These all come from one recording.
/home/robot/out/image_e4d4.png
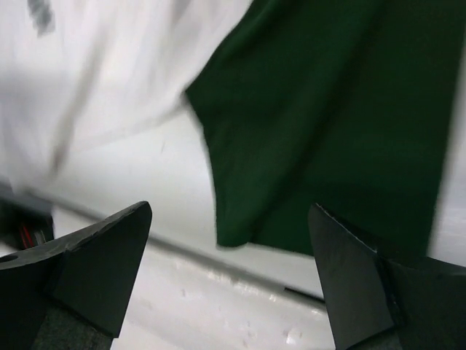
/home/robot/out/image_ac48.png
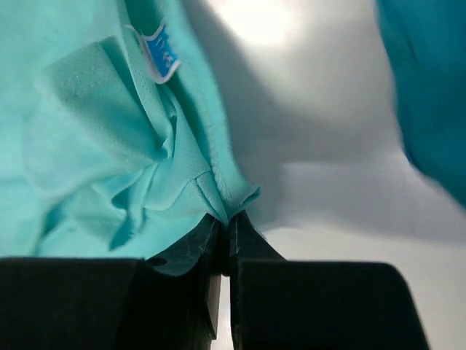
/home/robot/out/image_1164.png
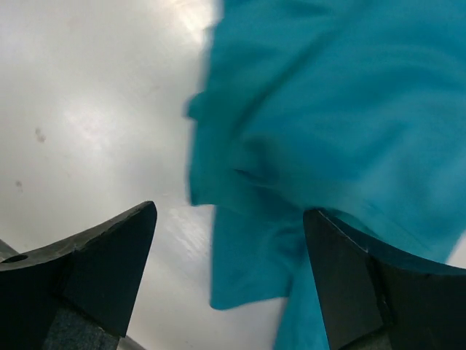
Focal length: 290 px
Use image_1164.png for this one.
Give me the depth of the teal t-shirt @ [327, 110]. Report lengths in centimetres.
I'd estimate 17.7 centimeters.

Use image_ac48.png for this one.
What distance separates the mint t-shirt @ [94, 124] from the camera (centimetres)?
Roughly 14.0 centimeters from the viewpoint.

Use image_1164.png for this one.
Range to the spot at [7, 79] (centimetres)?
It's about 17.1 centimeters away.

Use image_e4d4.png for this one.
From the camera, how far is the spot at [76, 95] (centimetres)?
33.0 centimeters, roughly.

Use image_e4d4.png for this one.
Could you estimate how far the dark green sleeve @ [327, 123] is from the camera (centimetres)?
It's roughly 21.4 centimeters from the lens.

